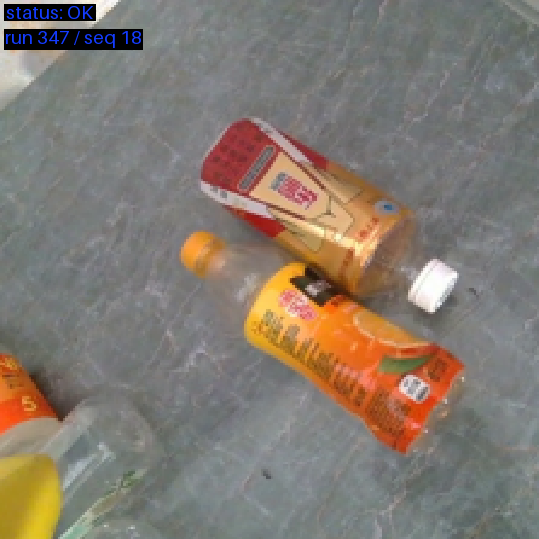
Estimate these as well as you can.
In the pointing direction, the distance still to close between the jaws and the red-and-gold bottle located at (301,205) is 8.9 in.
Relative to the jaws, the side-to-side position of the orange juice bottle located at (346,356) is 1.0 in to the right.
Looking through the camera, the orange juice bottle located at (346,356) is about 10.8 in away.
